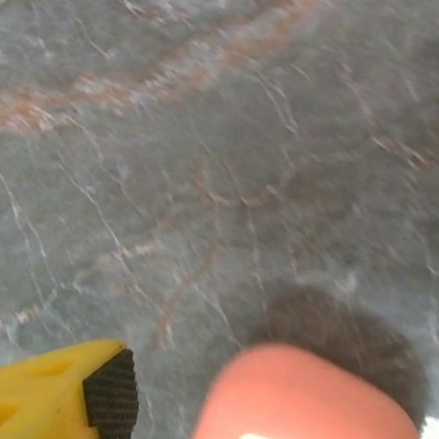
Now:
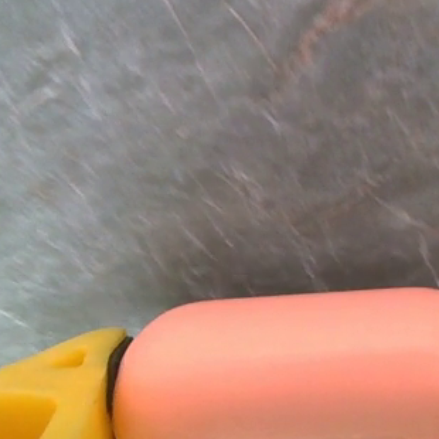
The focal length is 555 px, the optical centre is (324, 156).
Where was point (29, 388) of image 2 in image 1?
on the gripper
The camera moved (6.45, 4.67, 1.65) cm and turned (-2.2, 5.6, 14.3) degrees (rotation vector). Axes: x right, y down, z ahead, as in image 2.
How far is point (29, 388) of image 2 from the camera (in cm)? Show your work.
Same point in image 1: it moves with the camera, so can't triangulate
Depth by eye ~ 7.2 cm
